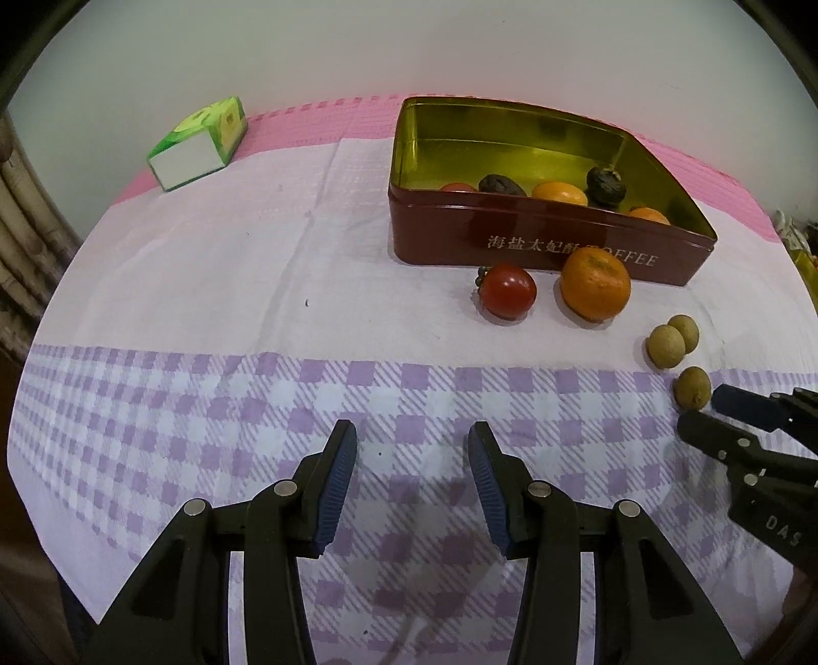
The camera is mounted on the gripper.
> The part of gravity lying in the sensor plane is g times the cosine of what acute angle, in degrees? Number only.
60
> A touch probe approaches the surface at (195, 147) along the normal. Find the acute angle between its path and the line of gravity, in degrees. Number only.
88
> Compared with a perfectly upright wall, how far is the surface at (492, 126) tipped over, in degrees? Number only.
0
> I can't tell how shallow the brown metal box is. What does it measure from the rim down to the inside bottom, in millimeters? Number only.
47
